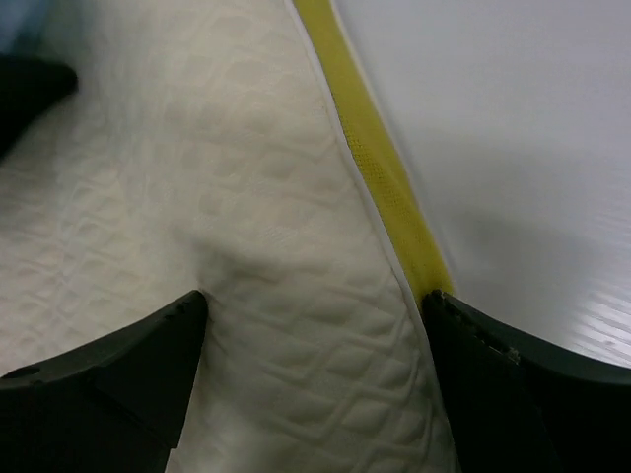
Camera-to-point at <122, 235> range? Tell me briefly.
About 166 millimetres.

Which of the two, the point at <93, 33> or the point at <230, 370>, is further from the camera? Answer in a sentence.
The point at <93, 33> is the more distant one.

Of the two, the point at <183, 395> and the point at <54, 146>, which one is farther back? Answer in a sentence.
That would be the point at <54, 146>.

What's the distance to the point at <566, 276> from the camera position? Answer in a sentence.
It's roughly 142 millimetres from the lens.

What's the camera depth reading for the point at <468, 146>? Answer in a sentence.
That's 162 millimetres.

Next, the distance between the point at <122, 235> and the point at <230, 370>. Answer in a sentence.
My estimate is 80 millimetres.

